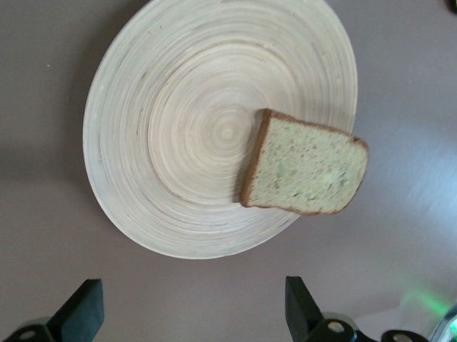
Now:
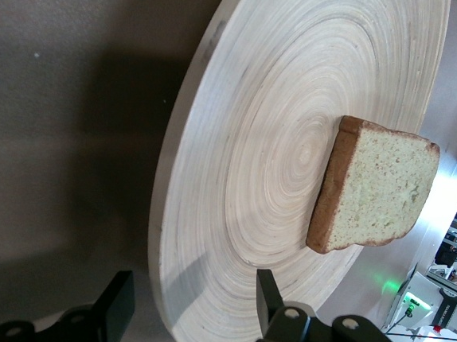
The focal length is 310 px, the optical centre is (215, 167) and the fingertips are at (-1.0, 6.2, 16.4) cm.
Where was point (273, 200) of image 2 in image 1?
[198, 158]
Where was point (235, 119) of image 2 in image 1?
[145, 99]
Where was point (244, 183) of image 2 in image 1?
[163, 140]
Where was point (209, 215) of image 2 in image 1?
[133, 151]
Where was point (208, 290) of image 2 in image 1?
[137, 198]
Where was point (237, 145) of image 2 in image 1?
[153, 115]
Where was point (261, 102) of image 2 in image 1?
[170, 92]
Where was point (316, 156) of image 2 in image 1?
[240, 134]
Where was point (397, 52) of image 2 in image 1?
[310, 64]
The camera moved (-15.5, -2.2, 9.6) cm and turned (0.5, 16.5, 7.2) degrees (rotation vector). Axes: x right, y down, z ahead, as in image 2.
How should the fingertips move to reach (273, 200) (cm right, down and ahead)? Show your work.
In image 1: (198, 158)
Lens distortion: small
Without the rotation = (198, 158) rotated by (-0.5, -16.5, -7.2) degrees = (104, 168)
Parallax in x = 104 - 273 = -169 px
Pixels from centre = 104 - 215 = -111 px
Depth = (focal length * move right - pixels from centre * move ahead) / parallax = (310 * (-15.5) - (-111) * 9.6) / (-169) = (-4805 - (-1065.6)) / (-169) = -3739.4 / (-169) = 22.1 cm
Right of the camera = (x - centre x) * depth / focal length = (273 - 215) * 22.1 / 310 = 4.1 cm
Down from the camera = (y - centre y) * depth / focal length = (200 - 167) * 22.1 / 310 = 2.4 cm
Offset = (right, down, depth) - fingertips = (4.1, 2.4, 22.1) - (-1.0, 6.2, 16.4) = (5.1, -3.8, 5.7) cm
Between the fingers? no
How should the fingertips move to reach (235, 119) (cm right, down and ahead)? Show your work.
In image 1: (145, 99)
Lens distortion: small
Without the rotation = (145, 99) rotated by (-0.5, -16.5, -7.2) degrees = (33, 110)
Parallax in x = 33 - 235 = -202 px
Pixels from centre = 33 - 215 = -182 px
Depth = (focal length * move right - pixels from centre * move ahead) / parallax = (310 * (-15.5) - (-182) * 9.6) / (-202) = (-4805 - (-1747.2)) / (-202) = -3057.8 / (-202) = 15.1 cm
Right of the camera = (x - centre x) * depth / focal length = (235 - 215) * 15.1 / 310 = 1.0 cm
Down from the camera = (y - centre y) * depth / focal length = (119 - 167) * 15.1 / 310 = -2.3 cm
Offset = (right, down, depth) - fingertips = (1.0, -2.3, 15.1) - (-1.0, 6.2, 16.4) = (2.0, -8.5, -1.3) cm
Between the fingers? no
